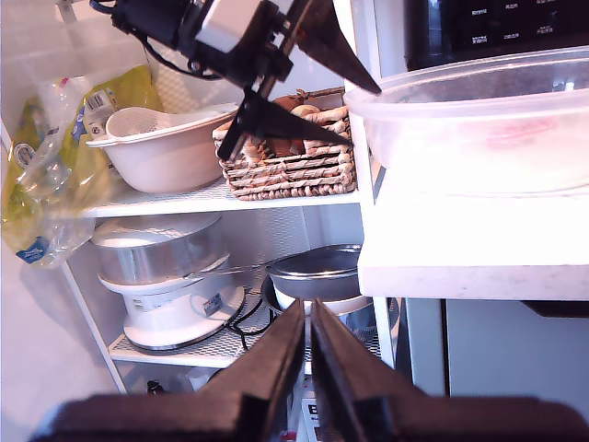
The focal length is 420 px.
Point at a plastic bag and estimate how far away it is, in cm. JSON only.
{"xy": [58, 177], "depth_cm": 75.2}
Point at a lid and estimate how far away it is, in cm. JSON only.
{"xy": [125, 232], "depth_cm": 80.9}
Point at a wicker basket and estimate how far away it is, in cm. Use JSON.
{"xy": [324, 170], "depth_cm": 58.1}
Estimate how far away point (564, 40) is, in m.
0.457
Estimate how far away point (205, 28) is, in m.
0.265
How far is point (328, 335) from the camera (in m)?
0.103
